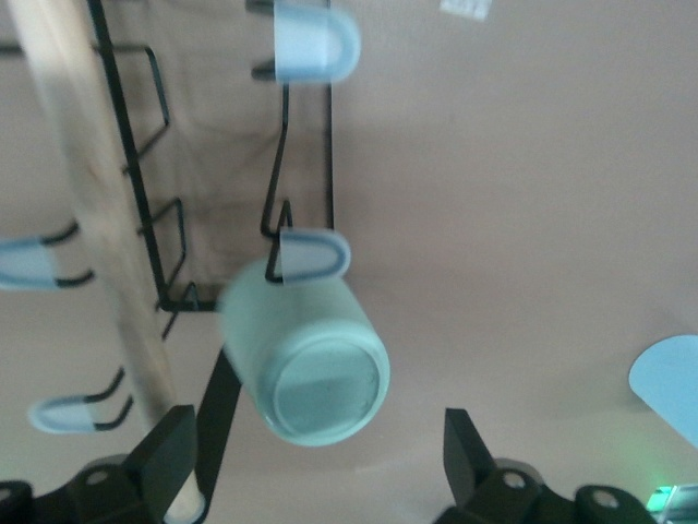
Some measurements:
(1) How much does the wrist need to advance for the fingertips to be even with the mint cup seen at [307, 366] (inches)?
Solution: 1.5
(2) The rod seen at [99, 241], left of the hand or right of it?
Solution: left
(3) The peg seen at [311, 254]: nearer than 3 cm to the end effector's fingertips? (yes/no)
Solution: No
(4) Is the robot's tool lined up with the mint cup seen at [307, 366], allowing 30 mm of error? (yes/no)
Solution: Yes
